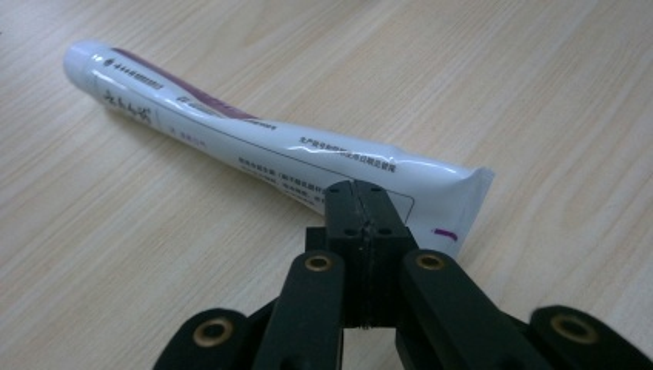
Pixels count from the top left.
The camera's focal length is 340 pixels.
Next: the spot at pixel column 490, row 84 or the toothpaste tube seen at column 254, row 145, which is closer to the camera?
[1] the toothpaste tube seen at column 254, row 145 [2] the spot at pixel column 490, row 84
1
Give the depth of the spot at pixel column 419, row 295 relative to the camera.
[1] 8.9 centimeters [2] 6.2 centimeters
2
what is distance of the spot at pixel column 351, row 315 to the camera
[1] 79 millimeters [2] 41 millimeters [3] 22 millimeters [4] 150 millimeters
1
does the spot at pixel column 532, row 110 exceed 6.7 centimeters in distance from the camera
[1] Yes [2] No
1
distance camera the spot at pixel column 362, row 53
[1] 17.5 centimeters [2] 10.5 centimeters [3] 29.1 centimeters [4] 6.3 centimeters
1
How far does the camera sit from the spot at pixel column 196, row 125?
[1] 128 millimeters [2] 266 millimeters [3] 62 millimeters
1
